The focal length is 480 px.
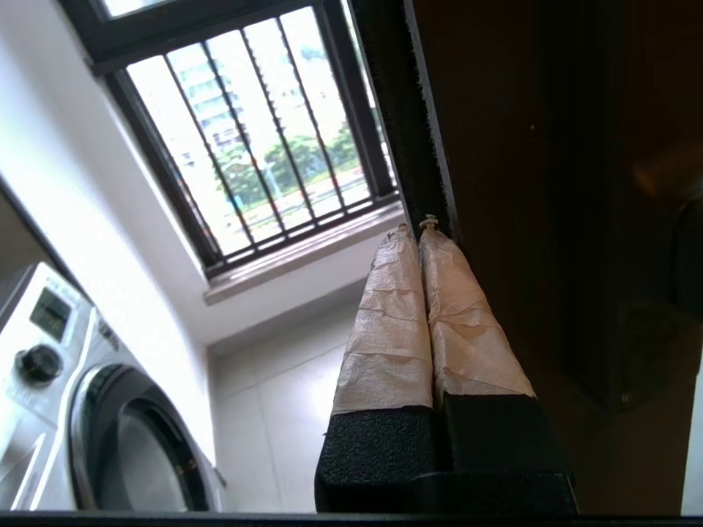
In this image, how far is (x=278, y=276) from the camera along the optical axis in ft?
6.11

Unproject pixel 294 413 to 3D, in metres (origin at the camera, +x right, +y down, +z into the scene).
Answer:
(-0.184, 0.494, 1.549)

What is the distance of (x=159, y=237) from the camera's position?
1.66 m

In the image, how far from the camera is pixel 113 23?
1.46 meters

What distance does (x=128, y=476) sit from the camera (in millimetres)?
796

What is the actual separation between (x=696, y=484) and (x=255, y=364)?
1.39 metres

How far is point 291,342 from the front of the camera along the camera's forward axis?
184.5cm

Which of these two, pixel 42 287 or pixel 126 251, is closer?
pixel 42 287

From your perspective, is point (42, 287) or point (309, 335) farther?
point (309, 335)

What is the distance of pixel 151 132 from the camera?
1.62 m

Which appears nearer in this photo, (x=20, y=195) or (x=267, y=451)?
(x=20, y=195)

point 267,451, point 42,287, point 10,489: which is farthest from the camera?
point 267,451

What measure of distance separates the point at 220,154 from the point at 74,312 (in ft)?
3.15

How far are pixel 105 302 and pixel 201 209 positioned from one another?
0.72 metres

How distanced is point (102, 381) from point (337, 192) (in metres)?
1.26

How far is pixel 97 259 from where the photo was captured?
1.20 metres

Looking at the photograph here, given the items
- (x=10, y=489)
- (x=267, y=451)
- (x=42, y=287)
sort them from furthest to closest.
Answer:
(x=267, y=451) > (x=42, y=287) > (x=10, y=489)

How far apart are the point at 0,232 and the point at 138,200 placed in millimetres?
689

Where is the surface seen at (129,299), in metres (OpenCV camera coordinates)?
(-0.598, 0.100, 1.306)

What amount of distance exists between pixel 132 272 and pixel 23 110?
1.644 feet

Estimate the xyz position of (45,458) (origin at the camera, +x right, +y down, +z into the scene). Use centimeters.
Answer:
(-39.0, 25.0, 61.3)

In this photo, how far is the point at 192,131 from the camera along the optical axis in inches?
65.38

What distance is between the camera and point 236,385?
1726 mm
